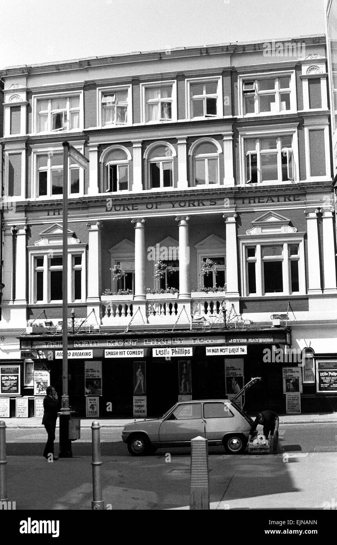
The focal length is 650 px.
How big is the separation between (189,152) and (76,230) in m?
6.59

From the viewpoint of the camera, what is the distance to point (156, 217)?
30.1 metres

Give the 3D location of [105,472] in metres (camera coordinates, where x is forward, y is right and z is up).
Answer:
(14.38, -1.39, -4.45)

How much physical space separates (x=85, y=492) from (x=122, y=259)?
1970cm

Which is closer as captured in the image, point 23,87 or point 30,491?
point 30,491

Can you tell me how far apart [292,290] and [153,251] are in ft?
22.4

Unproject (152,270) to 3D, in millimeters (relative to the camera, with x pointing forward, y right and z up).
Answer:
(30766, -755, 84)

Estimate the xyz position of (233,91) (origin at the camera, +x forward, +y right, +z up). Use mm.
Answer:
(30266, 3055, 8487)

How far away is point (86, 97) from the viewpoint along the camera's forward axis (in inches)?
1241

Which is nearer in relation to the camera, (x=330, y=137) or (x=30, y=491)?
(x=30, y=491)

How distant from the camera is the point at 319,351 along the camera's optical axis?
28.2m

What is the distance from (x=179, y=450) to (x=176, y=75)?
18.5 meters

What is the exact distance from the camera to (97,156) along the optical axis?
3112 centimetres

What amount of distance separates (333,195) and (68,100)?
44.9 ft

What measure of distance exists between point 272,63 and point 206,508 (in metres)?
24.4

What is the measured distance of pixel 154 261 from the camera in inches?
1214

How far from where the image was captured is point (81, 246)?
102ft

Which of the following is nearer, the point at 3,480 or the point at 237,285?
the point at 3,480

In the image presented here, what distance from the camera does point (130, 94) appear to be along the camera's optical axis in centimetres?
3097

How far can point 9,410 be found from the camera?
96.8ft

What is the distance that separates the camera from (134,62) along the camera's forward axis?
30844mm
